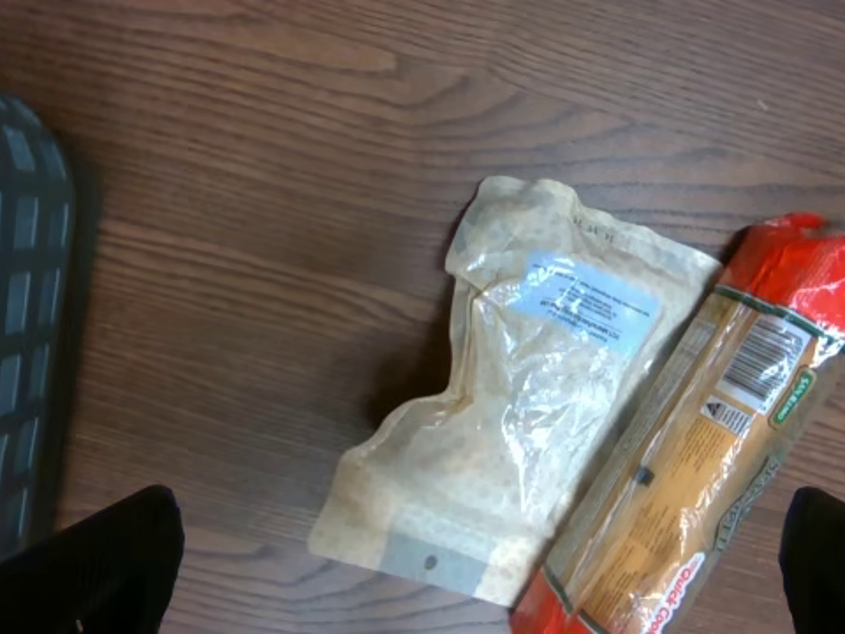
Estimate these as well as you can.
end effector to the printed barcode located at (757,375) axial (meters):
0.161
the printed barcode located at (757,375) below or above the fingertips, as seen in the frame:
above
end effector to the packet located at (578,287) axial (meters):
0.193
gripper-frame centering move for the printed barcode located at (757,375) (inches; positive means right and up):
(5.4, -2.8)
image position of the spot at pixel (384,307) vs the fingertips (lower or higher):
higher
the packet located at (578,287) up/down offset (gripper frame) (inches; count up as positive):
-1.5
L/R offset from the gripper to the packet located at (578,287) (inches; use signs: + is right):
2.1
